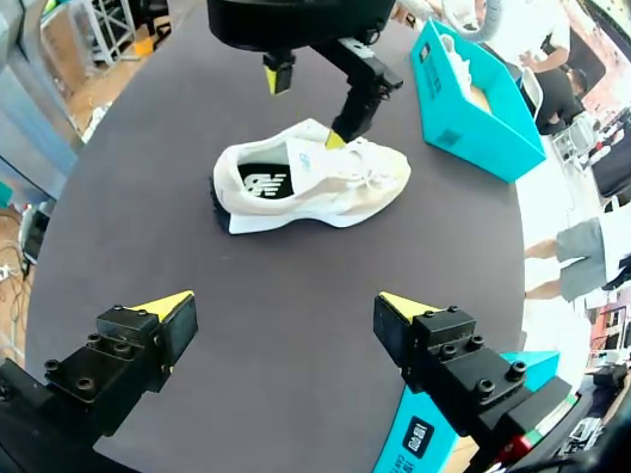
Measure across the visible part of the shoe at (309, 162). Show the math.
Actual size ≈ 12.6 cm
Opposite edges: (307, 120), (313, 220)
Size in pixels = √((313 - 307)² + (220 - 120)²) = 100 px
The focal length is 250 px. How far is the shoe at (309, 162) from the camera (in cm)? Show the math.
Distance = focal length × actual size / size in pixels = 250 × 12.6 / 100 = 31.5 cm
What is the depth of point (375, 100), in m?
0.151
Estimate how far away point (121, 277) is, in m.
0.293
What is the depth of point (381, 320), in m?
0.102
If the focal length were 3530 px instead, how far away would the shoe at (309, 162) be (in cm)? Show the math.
Distance = focal length × actual size / size in pixels = 3530 × 12.6 / 100 = 444.8 cm
